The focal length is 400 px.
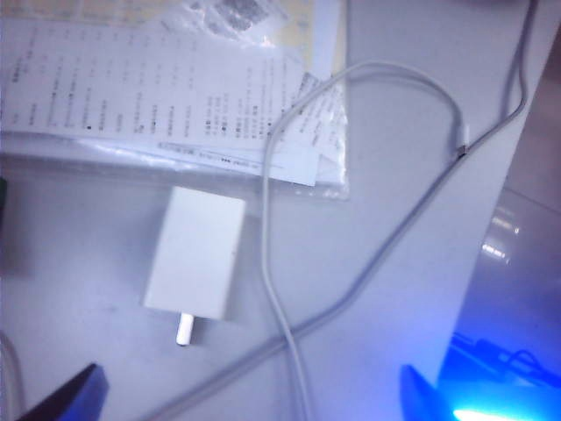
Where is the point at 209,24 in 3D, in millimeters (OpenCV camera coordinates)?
(-54, -131, 279)

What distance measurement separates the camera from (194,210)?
0.723ft

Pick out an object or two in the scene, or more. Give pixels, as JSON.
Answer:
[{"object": "Type-C charging cable", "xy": [368, 273]}]

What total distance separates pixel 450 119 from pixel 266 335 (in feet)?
0.662

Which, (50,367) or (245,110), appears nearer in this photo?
(50,367)

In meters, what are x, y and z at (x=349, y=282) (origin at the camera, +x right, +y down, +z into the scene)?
(0.039, 0.045, 0.252)

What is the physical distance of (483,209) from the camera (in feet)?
0.906

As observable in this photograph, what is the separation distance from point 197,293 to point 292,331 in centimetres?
6.7

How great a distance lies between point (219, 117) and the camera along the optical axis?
0.857 ft

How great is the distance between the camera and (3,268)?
0.231 metres

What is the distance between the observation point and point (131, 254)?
0.241 meters

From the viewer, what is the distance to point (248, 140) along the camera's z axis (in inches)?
10.23

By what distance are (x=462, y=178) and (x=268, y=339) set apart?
17.3 cm

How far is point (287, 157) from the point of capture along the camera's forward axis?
26.1cm

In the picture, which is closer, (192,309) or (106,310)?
(192,309)

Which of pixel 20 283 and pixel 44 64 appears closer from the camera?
pixel 20 283

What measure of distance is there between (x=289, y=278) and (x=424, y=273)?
8.8 centimetres

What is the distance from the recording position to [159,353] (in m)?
0.229
